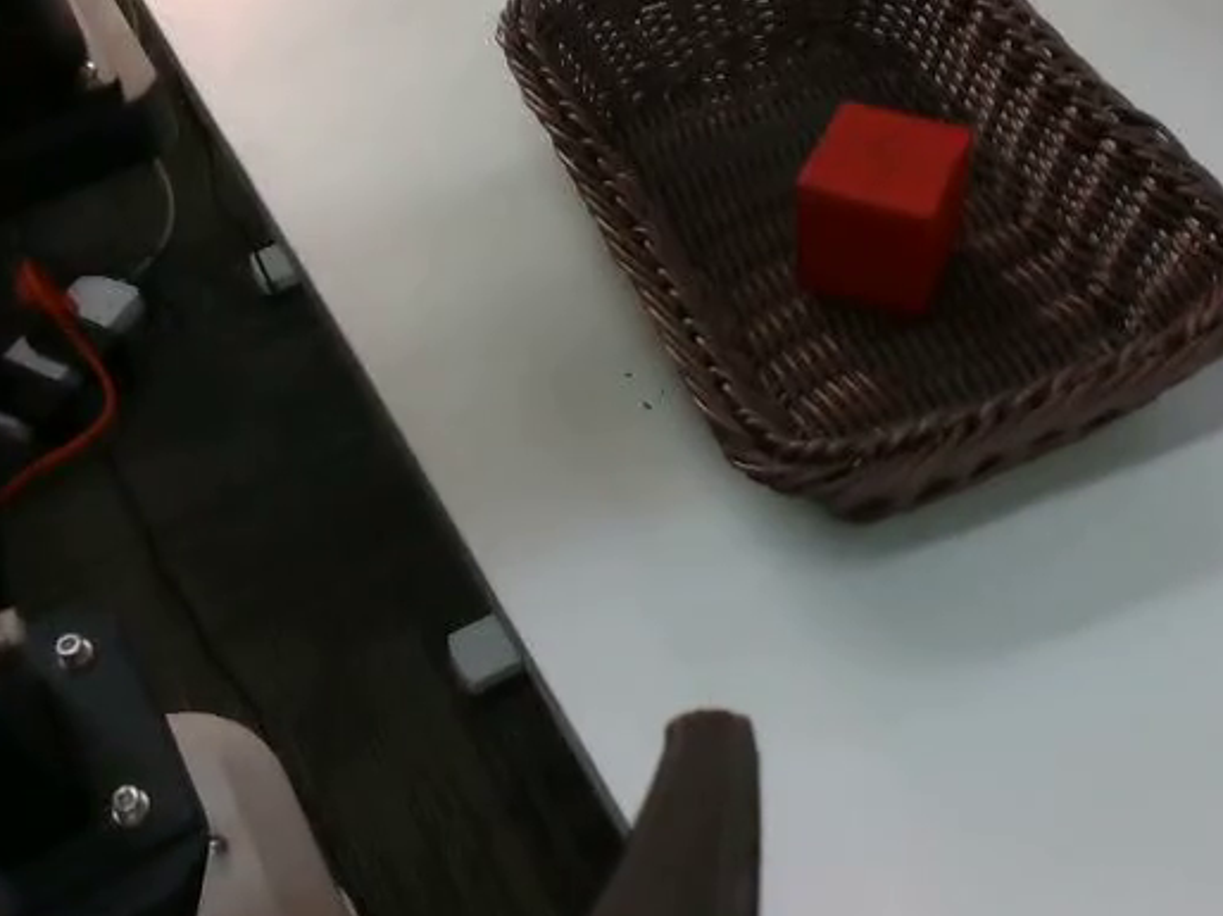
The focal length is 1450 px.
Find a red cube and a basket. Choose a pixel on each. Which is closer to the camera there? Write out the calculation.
Red cube: pixel (881, 179), depth ≈ 50.0 cm
Basket: pixel (686, 63), depth ≈ 62.1 cm
Depths: 50.0 < 62.1
Closer to the camera: red cube
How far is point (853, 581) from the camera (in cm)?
46.4
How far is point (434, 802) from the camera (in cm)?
120.1
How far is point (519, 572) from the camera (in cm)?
47.4
